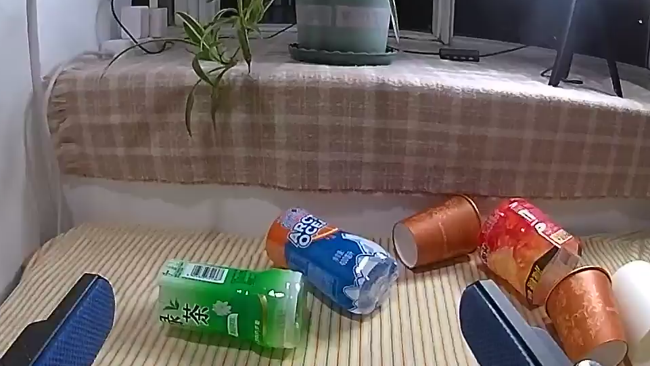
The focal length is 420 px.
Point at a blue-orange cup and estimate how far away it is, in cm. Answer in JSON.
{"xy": [333, 259], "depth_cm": 36.1}
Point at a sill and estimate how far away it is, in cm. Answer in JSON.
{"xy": [370, 134], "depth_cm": 45.1}
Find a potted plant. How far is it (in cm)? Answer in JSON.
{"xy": [343, 12], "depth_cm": 50.0}
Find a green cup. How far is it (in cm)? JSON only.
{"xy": [235, 307], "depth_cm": 30.9}
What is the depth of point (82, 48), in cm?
56.3
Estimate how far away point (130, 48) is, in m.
0.604
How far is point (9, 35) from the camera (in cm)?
40.6
